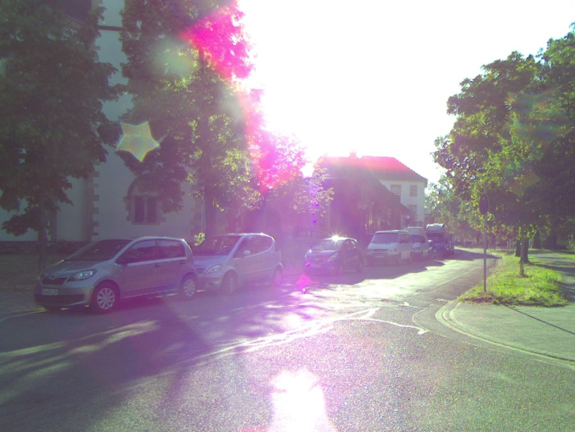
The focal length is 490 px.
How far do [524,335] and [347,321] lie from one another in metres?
2.98

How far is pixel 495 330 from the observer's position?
8.48 meters

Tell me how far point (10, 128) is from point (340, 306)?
9.21 m

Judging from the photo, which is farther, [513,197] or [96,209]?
[96,209]

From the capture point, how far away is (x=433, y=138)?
45.1 metres

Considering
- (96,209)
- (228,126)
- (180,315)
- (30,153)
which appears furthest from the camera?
(96,209)

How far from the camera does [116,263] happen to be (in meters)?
9.90

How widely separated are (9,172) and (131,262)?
4752mm

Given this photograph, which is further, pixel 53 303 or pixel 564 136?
pixel 564 136

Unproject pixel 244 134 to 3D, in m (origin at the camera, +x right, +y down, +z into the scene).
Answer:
(-1.66, -3.02, 19.22)

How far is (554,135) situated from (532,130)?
8880 millimetres

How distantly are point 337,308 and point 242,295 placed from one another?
8.96ft

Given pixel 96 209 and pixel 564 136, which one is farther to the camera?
pixel 564 136

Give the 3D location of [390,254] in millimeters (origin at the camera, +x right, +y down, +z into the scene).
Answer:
(5662, 2011, 26499)

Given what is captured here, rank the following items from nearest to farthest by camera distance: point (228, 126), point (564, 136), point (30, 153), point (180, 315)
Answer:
point (180, 315) < point (30, 153) < point (228, 126) < point (564, 136)

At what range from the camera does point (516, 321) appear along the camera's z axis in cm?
918

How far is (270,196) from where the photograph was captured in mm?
25830

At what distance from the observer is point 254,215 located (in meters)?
28.6

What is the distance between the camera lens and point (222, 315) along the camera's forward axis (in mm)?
8762

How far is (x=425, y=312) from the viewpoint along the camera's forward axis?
33.3 feet

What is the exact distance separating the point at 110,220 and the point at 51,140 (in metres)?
15.2

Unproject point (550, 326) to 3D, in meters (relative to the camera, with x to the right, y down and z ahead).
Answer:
(4.85, 1.95, 8.67)

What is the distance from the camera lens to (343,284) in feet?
48.5
